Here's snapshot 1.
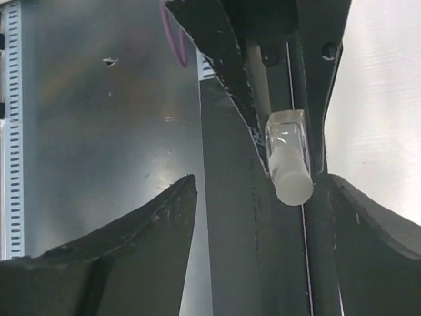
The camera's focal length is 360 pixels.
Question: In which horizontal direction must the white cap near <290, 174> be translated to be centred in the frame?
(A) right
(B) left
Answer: (B)

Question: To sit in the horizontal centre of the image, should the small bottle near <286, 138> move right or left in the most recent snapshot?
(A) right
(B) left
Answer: (B)

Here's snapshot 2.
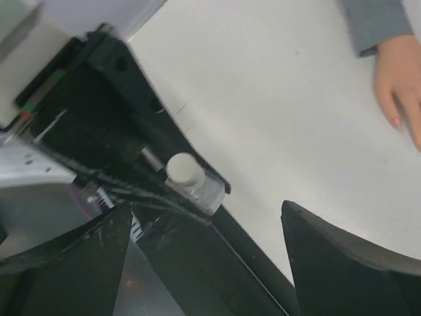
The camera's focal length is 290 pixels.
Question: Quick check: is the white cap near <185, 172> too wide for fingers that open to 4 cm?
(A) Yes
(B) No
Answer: (B)

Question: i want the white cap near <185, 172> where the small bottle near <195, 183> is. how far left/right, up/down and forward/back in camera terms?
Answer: 0.5 cm to the right, 0.6 cm down, 1.2 cm forward

